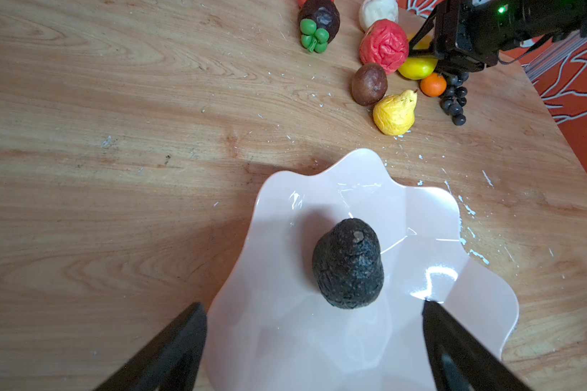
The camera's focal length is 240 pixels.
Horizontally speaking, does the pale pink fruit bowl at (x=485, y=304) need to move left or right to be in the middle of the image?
Left
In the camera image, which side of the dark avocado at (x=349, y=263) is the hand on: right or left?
Left
